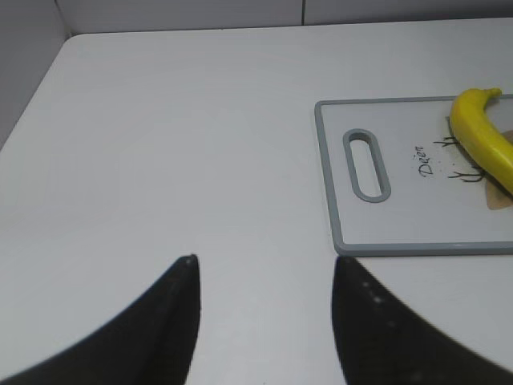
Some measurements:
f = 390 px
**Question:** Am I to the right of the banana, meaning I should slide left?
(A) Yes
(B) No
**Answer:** B

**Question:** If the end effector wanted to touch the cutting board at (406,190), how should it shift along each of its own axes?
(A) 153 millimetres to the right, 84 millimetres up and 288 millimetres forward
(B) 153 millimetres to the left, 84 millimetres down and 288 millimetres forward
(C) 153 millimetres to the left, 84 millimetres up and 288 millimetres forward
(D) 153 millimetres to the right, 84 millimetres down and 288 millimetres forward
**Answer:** D

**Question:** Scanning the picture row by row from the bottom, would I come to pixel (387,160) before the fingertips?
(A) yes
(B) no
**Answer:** B

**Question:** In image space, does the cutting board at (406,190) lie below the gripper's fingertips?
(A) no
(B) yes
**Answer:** A

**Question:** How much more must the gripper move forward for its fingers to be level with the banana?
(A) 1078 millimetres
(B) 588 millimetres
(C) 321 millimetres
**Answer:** C

